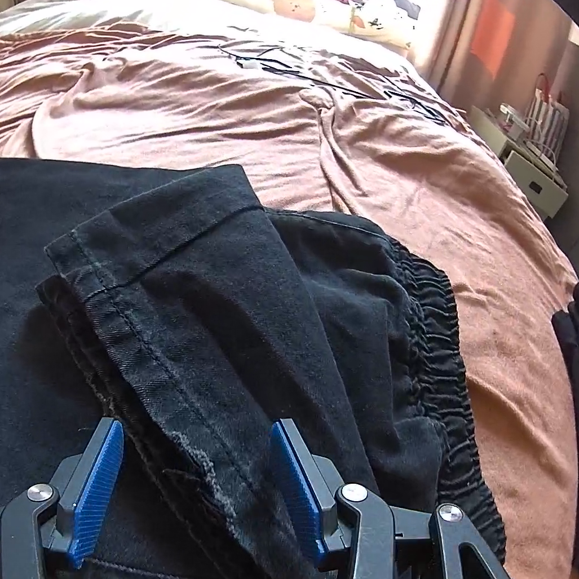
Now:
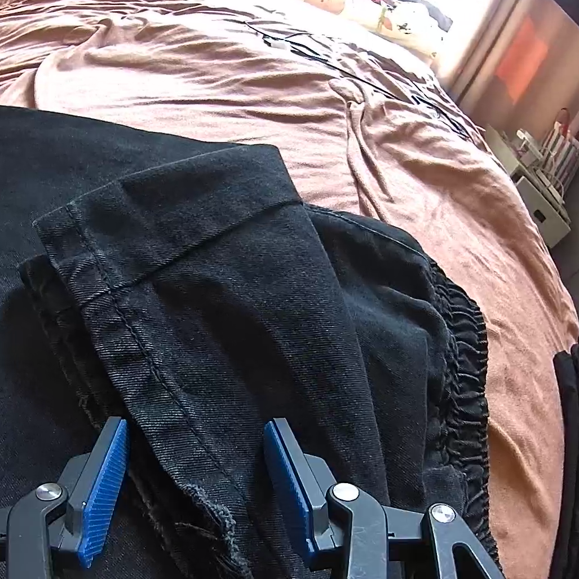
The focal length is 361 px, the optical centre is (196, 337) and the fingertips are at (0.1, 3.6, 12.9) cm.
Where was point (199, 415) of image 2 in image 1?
[182, 377]
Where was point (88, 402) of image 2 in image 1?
[93, 378]
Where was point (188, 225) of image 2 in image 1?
[165, 236]
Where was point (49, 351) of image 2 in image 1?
[65, 347]
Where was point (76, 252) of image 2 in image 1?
[79, 265]
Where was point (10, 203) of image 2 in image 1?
[24, 241]
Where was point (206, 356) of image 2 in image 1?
[187, 332]
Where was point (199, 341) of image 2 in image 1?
[181, 321]
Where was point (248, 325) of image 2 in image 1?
[219, 303]
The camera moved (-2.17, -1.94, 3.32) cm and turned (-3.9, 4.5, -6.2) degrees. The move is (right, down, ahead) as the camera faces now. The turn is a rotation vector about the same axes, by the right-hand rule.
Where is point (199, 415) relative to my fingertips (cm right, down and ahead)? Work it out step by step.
Match in image 1: (182, 377)
Lens distortion: small
Without the rotation = (182, 377) rotated by (3.9, -4.5, 6.2) degrees = (151, 349)
Shift in y = 349 − 415 = -66 px
Pixels from centre = 349 − 337 = 12 px
Depth = (focal length × move down − pixels from centre × move ahead) / shift = (361 × (-1.94) − 12 × 3.32) / (-66) = (-700.34 − 39.84) / (-66) = -740.18 / (-66) = 11.2 cm
Right of the camera = (x − centre x) × depth / focal length = (199 − 196) × 11.2 / 361 = 0.1 cm
Down from the camera = (y − centre y) × depth / focal length = (415 − 337) × 11.2 / 361 = 2.4 cm
Offset = (right, down, depth) − fingertips = (0.1, 2.4, 11.2) − (0.1, 3.6, 12.9) = (0.0, -1.2, -1.7) cm
Between the fingers? maybe
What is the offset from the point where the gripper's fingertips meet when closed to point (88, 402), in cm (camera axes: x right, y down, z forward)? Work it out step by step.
Match in image 1: (93, 378)
Lens distortion: small
Without the rotation = (93, 378) rotated by (3.9, -4.5, 6.2) degrees = (60, 341)
Shift in y = 341 − 402 = -61 px
Pixels from centre = 341 − 337 = 4 px
Depth = (focal length × move down − pixels from centre × move ahead) / shift = (361 × (-1.94) − 4 × 3.32) / (-61) = (-700.34 − 13.28) / (-61) = -713.62 / (-61) = 11.7 cm
Right of the camera = (x − centre x) × depth / focal length = (88 − 196) × 11.7 / 361 = -3.5 cm
Down from the camera = (y − centre y) × depth / focal length = (402 − 337) × 11.7 / 361 = 2.1 cm
Offset = (right, down, depth) − fingertips = (-3.5, 2.1, 11.7) − (0.1, 3.6, 12.9) = (-3.6, -1.5, -1.2) cm
Between the fingers? maybe
